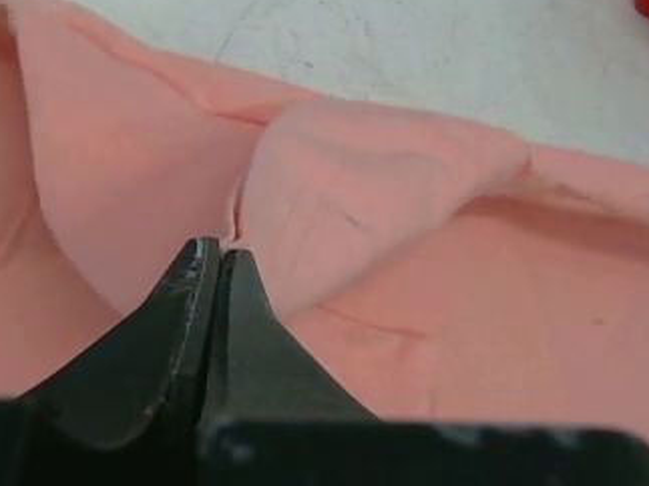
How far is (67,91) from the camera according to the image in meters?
0.263

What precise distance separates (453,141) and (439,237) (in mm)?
53

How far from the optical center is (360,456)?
0.033 metres

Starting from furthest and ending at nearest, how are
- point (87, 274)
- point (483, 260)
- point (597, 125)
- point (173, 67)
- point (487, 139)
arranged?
1. point (597, 125)
2. point (483, 260)
3. point (487, 139)
4. point (173, 67)
5. point (87, 274)

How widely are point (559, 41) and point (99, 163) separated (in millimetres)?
268

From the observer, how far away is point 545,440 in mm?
34

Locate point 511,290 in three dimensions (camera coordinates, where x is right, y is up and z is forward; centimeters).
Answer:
(8.3, -2.0, 36.6)

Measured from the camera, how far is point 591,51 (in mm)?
432

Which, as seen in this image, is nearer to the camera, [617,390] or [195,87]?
[195,87]

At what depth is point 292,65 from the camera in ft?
1.132

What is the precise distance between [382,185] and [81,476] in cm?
24.5

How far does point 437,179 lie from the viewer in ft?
0.976

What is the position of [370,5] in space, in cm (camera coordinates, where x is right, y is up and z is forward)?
(2.2, 11.3, 37.1)

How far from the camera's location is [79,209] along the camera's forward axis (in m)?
0.257

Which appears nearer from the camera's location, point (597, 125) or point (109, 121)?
point (109, 121)

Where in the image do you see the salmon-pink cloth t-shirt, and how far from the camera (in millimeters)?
(571,286), 380 millimeters

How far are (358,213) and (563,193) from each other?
0.417 feet

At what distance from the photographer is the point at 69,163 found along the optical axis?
0.850ft
